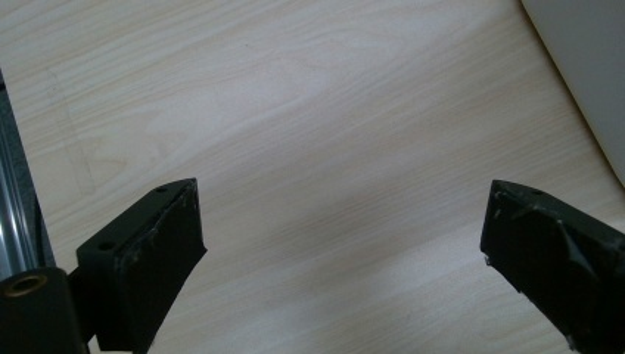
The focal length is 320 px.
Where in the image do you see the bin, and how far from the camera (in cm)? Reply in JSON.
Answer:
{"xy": [582, 81], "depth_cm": 16.2}

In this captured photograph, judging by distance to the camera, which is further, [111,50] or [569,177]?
[111,50]

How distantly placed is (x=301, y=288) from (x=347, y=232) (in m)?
0.040

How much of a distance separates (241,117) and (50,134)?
0.124 meters

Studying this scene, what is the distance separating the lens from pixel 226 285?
180mm

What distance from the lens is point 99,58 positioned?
20.4cm

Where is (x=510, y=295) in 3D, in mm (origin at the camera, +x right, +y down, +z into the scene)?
(104, 62, 167)

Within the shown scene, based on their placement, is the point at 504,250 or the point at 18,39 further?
the point at 18,39

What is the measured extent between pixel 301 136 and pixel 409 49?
8.2 centimetres

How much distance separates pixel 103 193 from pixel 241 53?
11.9cm

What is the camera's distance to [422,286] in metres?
0.171

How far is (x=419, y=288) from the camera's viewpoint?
6.74 inches

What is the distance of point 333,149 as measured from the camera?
18.5 cm

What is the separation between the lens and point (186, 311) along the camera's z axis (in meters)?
0.179

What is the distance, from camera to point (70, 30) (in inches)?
8.20

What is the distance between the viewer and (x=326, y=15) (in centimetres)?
19.5

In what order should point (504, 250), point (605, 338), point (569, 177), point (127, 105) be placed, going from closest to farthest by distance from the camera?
1. point (605, 338)
2. point (504, 250)
3. point (569, 177)
4. point (127, 105)

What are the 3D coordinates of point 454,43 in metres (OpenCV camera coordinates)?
(0.083, -0.079, 0.187)
